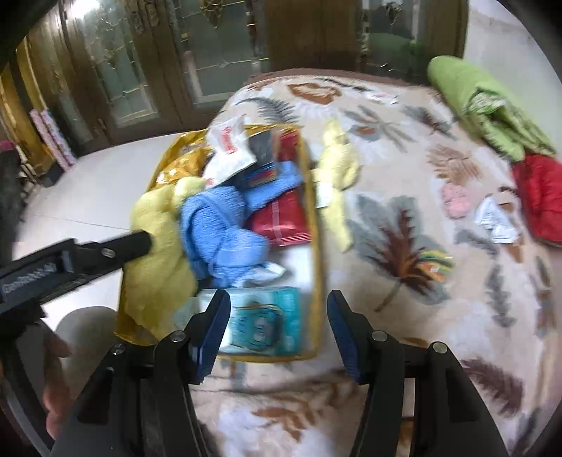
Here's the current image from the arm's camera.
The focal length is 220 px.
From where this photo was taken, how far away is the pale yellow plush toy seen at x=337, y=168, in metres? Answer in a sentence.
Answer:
The camera sees the pale yellow plush toy seen at x=337, y=168 at a depth of 0.238 m.
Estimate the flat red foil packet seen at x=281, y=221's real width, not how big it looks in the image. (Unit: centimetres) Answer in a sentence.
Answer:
The estimated width of the flat red foil packet seen at x=281, y=221 is 5.6 cm.
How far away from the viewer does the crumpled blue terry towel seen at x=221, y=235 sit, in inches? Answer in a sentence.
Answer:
The distance from the camera to the crumpled blue terry towel seen at x=221, y=235 is 7.0 in.
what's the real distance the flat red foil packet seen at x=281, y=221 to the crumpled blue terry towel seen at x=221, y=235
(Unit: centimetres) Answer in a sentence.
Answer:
The real-world distance between the flat red foil packet seen at x=281, y=221 and the crumpled blue terry towel seen at x=221, y=235 is approximately 6.2 cm.
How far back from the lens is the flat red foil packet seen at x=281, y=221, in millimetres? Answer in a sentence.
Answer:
The camera sees the flat red foil packet seen at x=281, y=221 at a depth of 212 mm.
